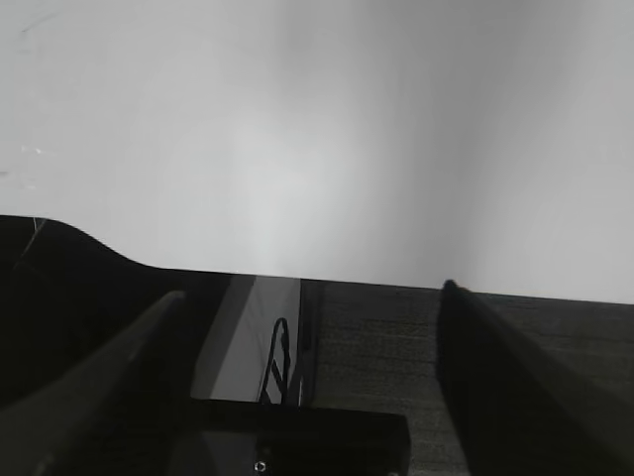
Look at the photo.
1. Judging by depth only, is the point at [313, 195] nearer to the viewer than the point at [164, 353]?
No
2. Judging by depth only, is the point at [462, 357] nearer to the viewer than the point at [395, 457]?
Yes
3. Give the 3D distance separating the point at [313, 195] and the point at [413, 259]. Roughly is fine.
Best guess: 6 centimetres.
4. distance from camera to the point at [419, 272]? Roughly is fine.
That's 26 centimetres.
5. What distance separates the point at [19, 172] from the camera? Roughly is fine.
Maybe 25 centimetres.
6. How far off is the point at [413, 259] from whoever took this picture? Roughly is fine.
Close to 26 centimetres.
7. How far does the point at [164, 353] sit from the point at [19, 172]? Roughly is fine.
It comes to 20 centimetres.
